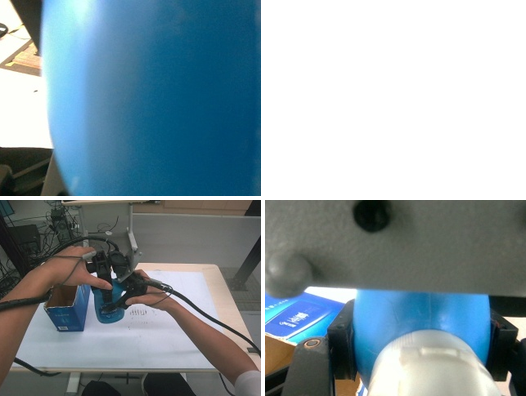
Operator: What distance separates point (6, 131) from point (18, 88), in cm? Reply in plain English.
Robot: The Euclidean distance from point (6, 131) to point (18, 88) measures 34.7 cm.
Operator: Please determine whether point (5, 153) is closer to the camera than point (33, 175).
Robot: No.
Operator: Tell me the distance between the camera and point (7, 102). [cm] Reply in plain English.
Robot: Looking through the camera, point (7, 102) is about 105.9 cm away.
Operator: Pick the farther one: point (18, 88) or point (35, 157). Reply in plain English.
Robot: Comparing how far point (18, 88) and point (35, 157) are from the camera, the farther is point (18, 88).
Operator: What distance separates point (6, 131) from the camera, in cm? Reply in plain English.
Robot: The camera is separated from point (6, 131) by 89.7 cm.
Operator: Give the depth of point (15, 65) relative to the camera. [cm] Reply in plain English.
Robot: The camera depth at point (15, 65) is 132.8 cm.
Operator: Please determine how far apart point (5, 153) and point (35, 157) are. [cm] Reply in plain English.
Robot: The Euclidean distance from point (5, 153) to point (35, 157) measures 7.4 cm.
